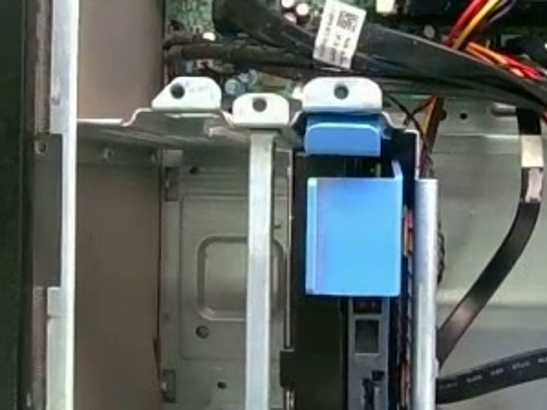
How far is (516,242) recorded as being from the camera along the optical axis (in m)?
0.252

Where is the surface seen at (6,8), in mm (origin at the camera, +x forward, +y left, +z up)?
(149, 53, 40)

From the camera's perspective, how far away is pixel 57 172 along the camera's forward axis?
15.5cm

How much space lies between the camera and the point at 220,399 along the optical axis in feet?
1.046

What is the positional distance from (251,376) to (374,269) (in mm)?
37

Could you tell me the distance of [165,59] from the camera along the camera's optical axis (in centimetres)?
29.8

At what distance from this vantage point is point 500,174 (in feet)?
1.004

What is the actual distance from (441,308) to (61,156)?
0.663 feet

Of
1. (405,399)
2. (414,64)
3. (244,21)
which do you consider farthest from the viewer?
(244,21)

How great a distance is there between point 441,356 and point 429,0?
13.3cm

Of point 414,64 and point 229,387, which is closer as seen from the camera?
point 414,64

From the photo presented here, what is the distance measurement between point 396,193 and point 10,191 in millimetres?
80

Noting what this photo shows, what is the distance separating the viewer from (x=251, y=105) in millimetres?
160

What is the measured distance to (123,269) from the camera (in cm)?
26.6

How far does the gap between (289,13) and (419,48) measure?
0.280 feet

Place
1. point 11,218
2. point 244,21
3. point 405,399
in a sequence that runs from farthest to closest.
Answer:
point 244,21 → point 405,399 → point 11,218

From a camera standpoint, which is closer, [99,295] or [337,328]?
[337,328]

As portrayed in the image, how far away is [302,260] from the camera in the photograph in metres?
0.164

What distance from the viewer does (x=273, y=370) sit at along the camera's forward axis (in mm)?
167

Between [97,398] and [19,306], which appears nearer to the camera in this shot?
[19,306]

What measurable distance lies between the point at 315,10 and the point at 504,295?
0.146 m

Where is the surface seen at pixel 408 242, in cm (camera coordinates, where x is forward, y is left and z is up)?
(16.9, -3.2, -0.9)

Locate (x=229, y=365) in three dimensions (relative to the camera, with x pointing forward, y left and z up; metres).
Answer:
(0.319, 0.018, -0.069)
